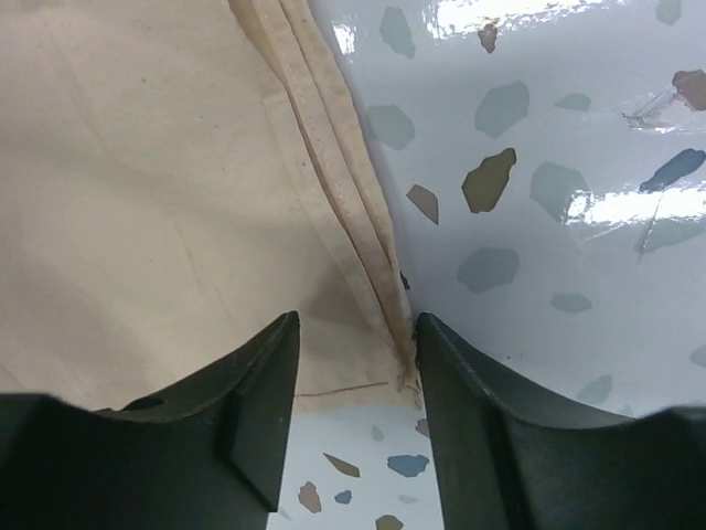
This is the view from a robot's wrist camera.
From where the camera sits, does the sheet @ (142, 199) lie nearer than the point at (503, 146)? (yes/no)
no
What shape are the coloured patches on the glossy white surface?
Irregular, angular chips
Quick one: depth of the point at (92, 361)? Use a full sentence.
The range from the camera to the point at (92, 361) is 8.0 inches.
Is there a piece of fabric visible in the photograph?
Yes, there is.
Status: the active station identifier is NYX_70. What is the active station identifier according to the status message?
NYX_70
Which of the point at (499, 213) and the point at (76, 197) is at the greater distance from the camera? Use a full sentence.
From the camera's viewpoint, the farther of the point at (499, 213) and the point at (76, 197) is the point at (76, 197).
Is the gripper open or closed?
The gripper is open, with a gap between its two fingers.
Compute the depth of the stitched hem @ (331, 166) in camera coordinates. Use a full sentence.
From the lens, the stitched hem @ (331, 166) is about 5.3 inches away.
